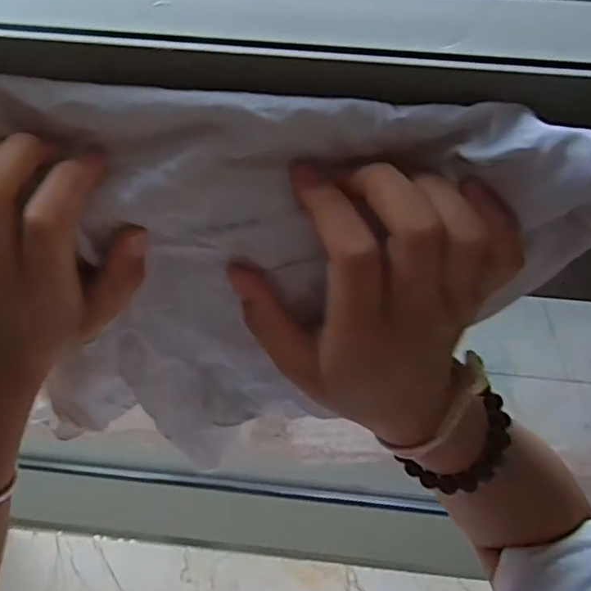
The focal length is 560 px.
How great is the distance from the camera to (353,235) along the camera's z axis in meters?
0.217

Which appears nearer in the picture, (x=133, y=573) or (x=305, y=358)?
(x=305, y=358)

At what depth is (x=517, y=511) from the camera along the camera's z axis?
390 mm

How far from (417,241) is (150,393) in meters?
0.189

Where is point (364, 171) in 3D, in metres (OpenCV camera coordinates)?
(0.025, -0.049, 0.218)

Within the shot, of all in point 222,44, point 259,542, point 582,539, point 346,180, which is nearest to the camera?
point 222,44

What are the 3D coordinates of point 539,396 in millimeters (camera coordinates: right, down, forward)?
(814, 323, 2195)

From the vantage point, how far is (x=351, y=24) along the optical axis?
0.213 m

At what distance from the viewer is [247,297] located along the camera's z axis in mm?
248

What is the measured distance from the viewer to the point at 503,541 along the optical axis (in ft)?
1.303

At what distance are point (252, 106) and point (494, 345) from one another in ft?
7.096

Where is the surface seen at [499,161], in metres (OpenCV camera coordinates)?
(0.071, -0.050, 0.215)

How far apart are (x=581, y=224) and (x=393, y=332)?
0.086 meters

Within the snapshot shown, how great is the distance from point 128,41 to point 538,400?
7.321 ft

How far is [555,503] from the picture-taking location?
391 millimetres

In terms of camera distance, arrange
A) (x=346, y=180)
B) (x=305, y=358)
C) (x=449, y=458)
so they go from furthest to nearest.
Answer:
(x=449, y=458)
(x=305, y=358)
(x=346, y=180)

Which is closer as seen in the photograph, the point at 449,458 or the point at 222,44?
the point at 222,44

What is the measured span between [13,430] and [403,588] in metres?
1.403

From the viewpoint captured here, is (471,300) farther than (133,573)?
No

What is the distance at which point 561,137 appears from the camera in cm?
20.5

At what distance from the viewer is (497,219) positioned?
0.233m

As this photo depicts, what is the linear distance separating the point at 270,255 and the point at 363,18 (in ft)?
0.333

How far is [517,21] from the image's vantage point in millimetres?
227
